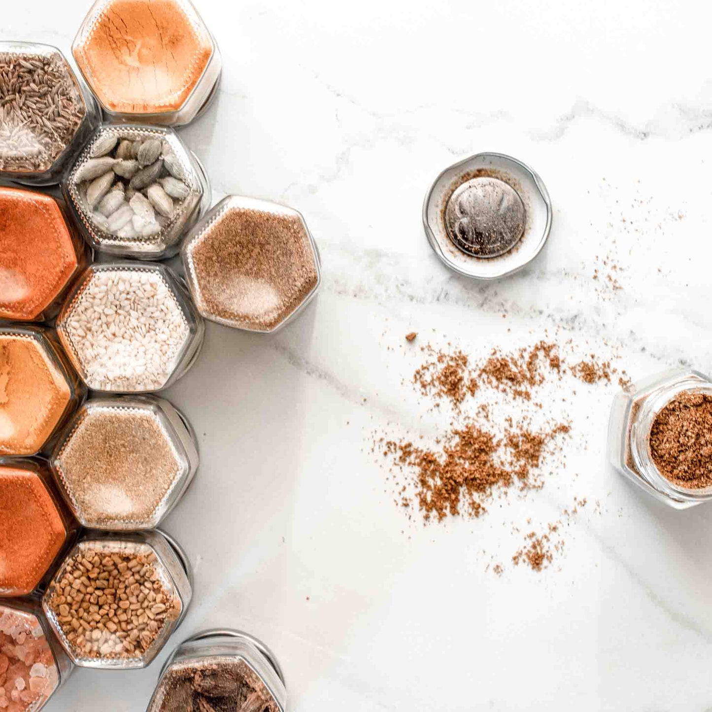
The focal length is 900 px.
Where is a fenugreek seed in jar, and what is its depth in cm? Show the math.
Location: (119, 598)
Edges: (62, 645), (179, 548)
Apparent size = sqrt((179 - 62)**2 + (645 - 548)**2) = 152 px
True size ~ 5.5 cm
Depth = focal length * true size / apparent size = 900 * 5.5 / 152 = 32.6 cm
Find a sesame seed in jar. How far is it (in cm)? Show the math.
Location: (129, 327)
Edges: (60, 316), (201, 340)
Apparent size = sqrt((201 - 60)**2 + (340 - 316)**2) = 143 px
True size ~ 5.1 cm
Depth = focal length * true size / apparent size = 900 * 5.1 / 143 = 32.1 cm
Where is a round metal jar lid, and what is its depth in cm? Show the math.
Location: (487, 216)
Edges: (428, 240), (547, 191)
Apparent size = sqrt((547 - 428)**2 + (240 - 191)**2) = 129 px
True size ~ 4.8 cm
Depth = focal length * true size / apparent size = 900 * 4.8 / 129 = 33.5 cm
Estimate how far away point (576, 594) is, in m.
0.352
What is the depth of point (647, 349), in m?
0.351
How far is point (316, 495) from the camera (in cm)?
35.1
